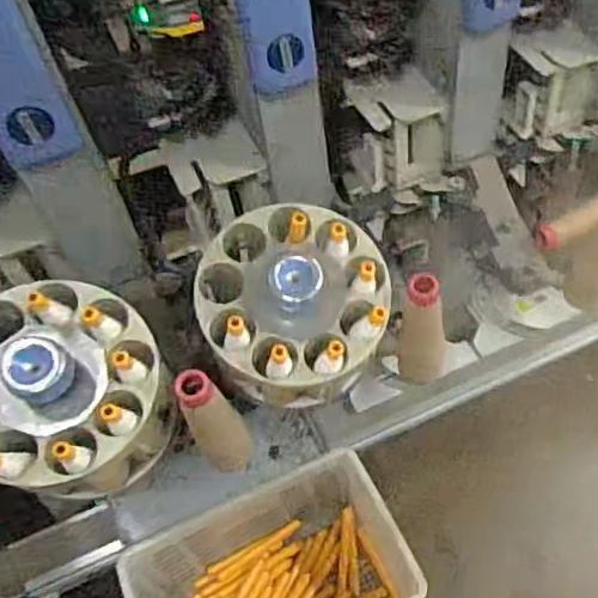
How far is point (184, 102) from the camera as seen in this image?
1.029 meters

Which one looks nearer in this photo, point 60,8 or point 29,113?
point 29,113

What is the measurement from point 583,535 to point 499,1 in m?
1.236

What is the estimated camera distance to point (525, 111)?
1247 mm

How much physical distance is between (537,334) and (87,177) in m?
0.984

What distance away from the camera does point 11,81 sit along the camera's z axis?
2.629 ft

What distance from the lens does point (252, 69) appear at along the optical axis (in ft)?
3.074

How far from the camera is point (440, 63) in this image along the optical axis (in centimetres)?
106.4

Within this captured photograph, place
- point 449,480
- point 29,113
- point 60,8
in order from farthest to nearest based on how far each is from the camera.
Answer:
1. point 449,480
2. point 60,8
3. point 29,113

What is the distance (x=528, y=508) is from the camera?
5.282 feet

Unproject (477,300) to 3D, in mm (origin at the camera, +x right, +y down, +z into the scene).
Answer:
(435, 7, 1560)

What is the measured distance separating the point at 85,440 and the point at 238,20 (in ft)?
1.826

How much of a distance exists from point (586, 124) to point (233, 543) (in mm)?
1126

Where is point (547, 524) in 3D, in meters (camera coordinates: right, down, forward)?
(0.632, 0.572, 1.580)

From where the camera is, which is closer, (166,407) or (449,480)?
(166,407)

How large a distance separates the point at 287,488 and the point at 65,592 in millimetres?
473

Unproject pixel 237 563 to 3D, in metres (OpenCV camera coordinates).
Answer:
(-0.125, 0.581, 1.450)

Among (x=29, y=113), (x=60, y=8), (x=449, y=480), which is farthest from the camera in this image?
(x=449, y=480)

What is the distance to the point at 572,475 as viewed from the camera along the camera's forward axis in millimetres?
1645

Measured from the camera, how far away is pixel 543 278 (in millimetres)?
1178

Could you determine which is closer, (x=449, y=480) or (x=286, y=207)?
(x=286, y=207)

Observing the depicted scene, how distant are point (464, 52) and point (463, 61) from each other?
0.60 inches

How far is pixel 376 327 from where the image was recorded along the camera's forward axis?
0.858m
